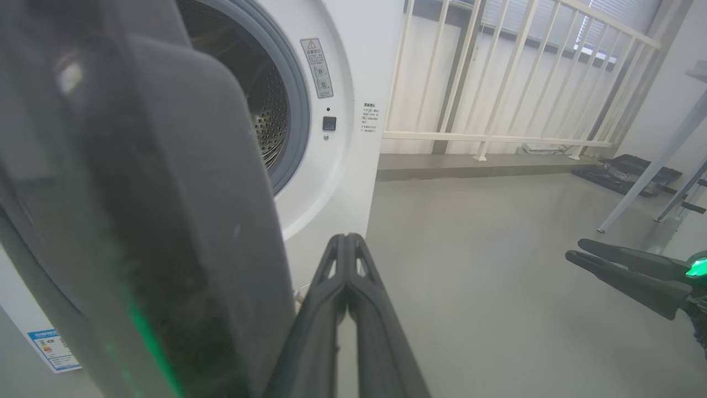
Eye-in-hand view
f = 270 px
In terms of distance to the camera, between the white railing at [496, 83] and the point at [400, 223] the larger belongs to the white railing at [496, 83].
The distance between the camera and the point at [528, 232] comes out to 1.10 metres.
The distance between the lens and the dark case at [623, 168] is 1.67 metres.
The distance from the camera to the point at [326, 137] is 0.44 metres.
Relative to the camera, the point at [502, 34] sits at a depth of 1.28 metres.
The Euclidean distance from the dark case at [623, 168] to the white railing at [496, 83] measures 1.08 metres.
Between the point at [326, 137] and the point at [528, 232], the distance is 1.04 metres.
